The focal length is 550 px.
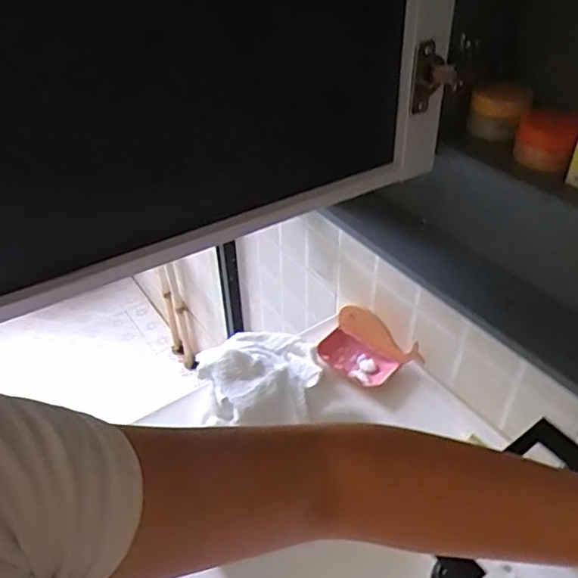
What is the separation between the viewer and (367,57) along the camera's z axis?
407mm

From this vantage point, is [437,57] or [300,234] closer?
[437,57]

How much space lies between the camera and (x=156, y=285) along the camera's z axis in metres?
2.03

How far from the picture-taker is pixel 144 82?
250mm

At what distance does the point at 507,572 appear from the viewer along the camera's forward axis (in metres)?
0.67

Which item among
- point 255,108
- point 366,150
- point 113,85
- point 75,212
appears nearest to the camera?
point 113,85

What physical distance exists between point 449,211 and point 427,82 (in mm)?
262

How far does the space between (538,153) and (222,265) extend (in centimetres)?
97.4

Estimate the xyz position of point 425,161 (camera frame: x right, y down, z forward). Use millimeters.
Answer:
(131, -123, 532)

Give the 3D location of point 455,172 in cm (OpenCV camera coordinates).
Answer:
(20.0, -14.0, 66.7)

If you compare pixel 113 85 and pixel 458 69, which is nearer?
pixel 113 85

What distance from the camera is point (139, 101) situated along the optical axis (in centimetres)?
28.1

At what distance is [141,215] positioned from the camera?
0.49 meters

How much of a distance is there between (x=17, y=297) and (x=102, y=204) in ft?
0.32

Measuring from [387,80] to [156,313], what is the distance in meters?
2.10

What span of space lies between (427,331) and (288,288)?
38.4cm

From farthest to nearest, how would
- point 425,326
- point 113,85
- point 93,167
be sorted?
point 425,326, point 93,167, point 113,85

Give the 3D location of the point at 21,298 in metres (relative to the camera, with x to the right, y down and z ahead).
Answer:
(-0.201, 0.007, 0.415)

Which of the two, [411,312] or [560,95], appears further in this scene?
[411,312]

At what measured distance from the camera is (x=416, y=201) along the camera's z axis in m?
0.70

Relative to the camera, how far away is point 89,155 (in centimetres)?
36.3

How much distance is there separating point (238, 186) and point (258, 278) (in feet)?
2.54

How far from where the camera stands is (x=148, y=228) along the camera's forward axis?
0.51 meters
